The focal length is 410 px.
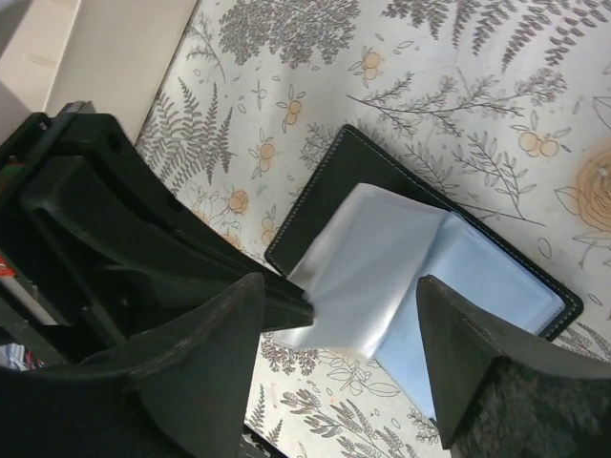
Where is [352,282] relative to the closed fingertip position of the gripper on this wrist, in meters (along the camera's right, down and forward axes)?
(0.011, 0.006, 0.050)

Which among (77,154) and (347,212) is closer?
(77,154)

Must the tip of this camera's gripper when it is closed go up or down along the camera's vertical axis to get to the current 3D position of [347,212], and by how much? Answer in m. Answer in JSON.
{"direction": "up", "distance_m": 0.027}

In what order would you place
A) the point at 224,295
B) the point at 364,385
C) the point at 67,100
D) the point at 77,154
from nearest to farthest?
1. the point at 224,295
2. the point at 77,154
3. the point at 364,385
4. the point at 67,100

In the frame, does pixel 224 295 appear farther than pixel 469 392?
Yes

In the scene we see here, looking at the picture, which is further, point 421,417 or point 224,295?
point 421,417

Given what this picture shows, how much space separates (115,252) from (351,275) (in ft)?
0.334

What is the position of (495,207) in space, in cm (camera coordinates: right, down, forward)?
(10.0, -1.1, 20.9)

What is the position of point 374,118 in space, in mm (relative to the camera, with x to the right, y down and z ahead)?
(42, -67, 249)

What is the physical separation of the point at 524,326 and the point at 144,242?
175mm

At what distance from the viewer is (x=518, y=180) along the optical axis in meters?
0.203

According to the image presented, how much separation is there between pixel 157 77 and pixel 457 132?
0.256 meters

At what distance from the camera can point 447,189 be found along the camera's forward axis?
22.4cm

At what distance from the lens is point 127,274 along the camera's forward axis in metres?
0.167

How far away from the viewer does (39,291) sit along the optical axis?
13.4 centimetres

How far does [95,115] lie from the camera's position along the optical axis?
0.500 ft

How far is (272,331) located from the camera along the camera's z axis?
203mm

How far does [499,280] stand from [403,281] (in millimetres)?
48

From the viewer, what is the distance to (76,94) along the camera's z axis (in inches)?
12.61

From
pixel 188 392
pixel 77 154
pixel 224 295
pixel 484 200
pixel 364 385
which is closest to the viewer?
pixel 188 392

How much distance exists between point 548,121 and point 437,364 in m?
0.151

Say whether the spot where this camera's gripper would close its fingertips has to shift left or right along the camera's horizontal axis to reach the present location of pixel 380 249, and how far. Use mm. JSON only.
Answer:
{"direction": "right", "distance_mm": 23}

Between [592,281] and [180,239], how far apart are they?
0.616ft

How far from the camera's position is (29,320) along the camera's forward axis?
14.6 cm

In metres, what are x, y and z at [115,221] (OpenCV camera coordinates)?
(-0.064, -0.002, 0.145)

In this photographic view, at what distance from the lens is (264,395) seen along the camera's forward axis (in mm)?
299

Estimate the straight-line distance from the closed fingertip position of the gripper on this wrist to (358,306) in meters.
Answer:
0.065
